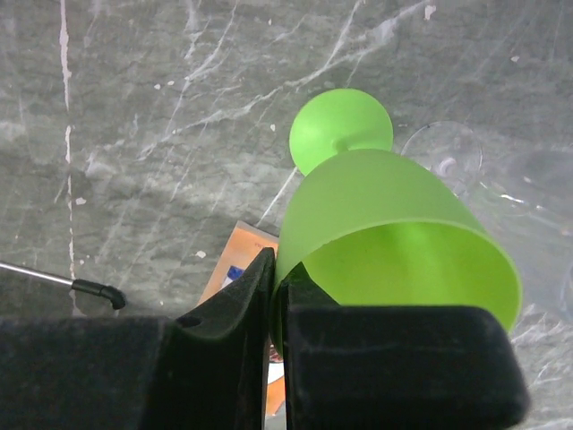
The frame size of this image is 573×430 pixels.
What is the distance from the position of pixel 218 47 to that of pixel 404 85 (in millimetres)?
143

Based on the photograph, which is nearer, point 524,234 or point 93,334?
point 93,334

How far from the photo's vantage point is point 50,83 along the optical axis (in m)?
0.266

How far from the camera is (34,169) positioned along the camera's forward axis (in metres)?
0.290

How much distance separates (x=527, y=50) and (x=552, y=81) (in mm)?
33

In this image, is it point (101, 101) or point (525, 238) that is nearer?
point (101, 101)

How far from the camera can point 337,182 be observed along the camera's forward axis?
0.439 feet

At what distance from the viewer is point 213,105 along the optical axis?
0.273 meters

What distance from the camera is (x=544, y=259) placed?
32.7cm

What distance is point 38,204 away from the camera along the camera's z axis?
0.301 metres

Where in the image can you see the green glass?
(394, 233)

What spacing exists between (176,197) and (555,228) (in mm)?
339

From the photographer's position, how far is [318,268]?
0.169 m

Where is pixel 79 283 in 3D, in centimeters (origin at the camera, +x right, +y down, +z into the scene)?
(-20.0, 6.6, 32.5)

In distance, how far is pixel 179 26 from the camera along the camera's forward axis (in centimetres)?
25.3

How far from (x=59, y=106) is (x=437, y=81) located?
294 millimetres

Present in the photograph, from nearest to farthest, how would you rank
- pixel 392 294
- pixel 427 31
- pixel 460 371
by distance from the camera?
1. pixel 460 371
2. pixel 392 294
3. pixel 427 31

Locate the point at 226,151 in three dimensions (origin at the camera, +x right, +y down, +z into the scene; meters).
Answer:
(-0.055, -0.049, 0.287)
